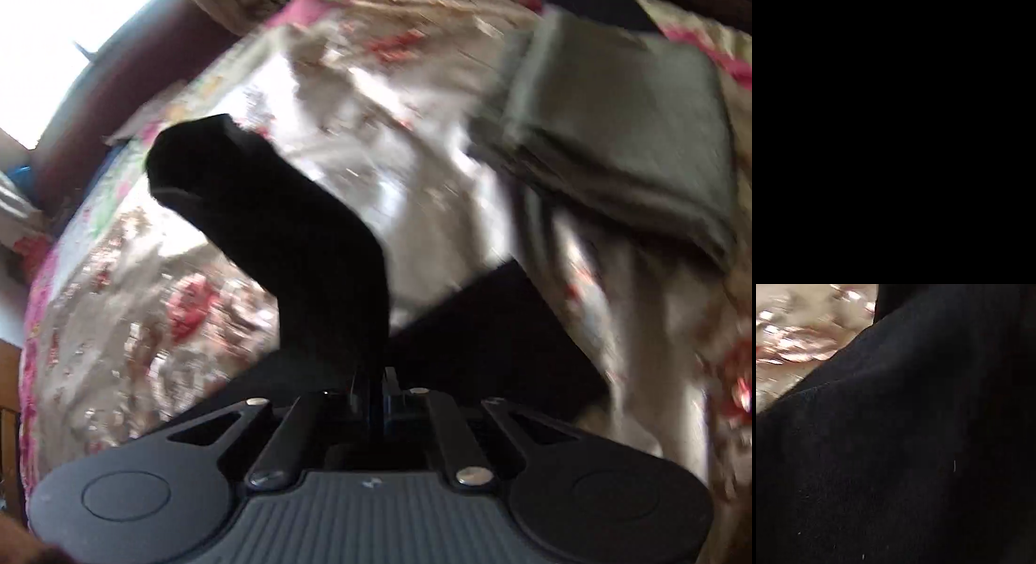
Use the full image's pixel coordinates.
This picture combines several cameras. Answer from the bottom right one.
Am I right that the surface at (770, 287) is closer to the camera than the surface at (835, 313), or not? no
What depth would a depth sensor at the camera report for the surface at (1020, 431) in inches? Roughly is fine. Its depth is about 10 inches.
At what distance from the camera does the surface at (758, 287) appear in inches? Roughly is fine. 19 inches from the camera.
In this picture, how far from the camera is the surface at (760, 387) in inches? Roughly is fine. About 12 inches.
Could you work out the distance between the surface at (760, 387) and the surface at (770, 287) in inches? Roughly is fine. Roughly 9 inches in a straight line.
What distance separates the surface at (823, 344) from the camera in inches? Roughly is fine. Its depth is about 14 inches.
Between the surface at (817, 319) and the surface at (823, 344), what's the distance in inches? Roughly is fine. Roughly 2 inches.
